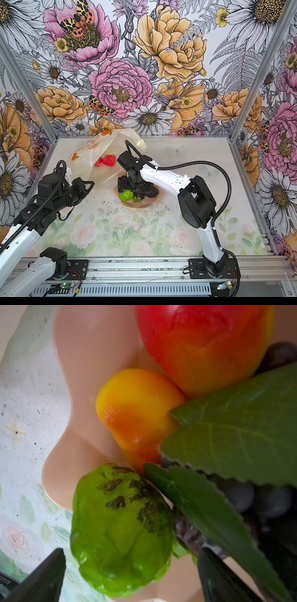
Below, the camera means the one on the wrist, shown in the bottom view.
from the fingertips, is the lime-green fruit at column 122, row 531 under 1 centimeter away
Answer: no
